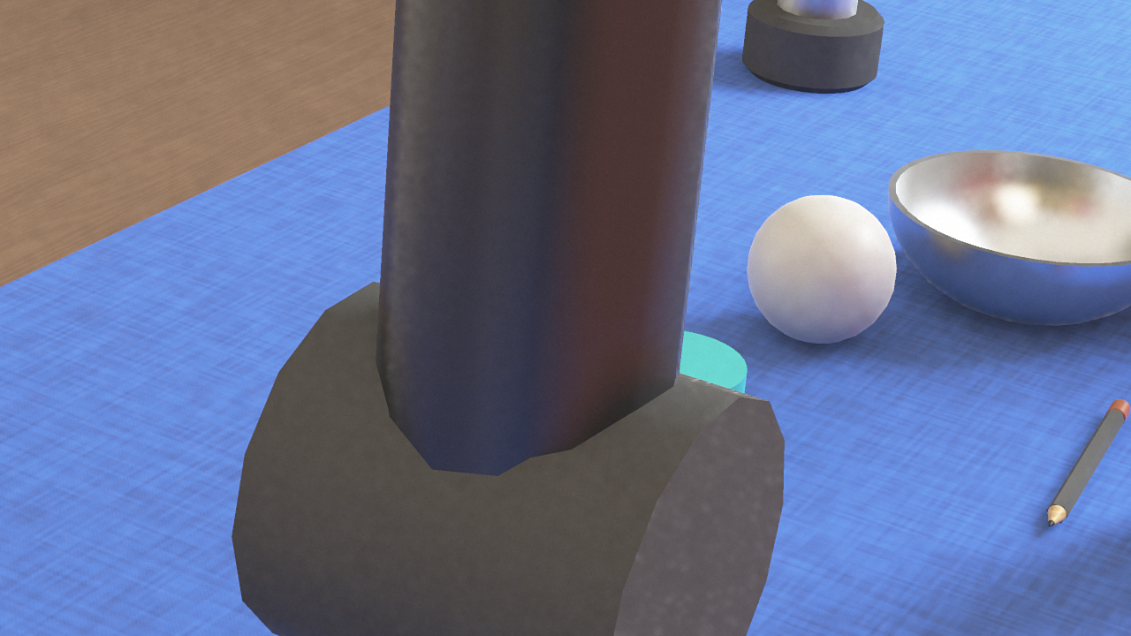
### How much further from the lens than the pencil at <1088, 462> is the bowl at <1017, 223>? Give it in centimeters.
17.7cm

### please estimate depth for the ball at <822, 268>
Give it in centimeters.
88.0cm

### What's the z-distance of the spot at pixel <758, 29> from the camera? Give it in centimeters.
117.8cm

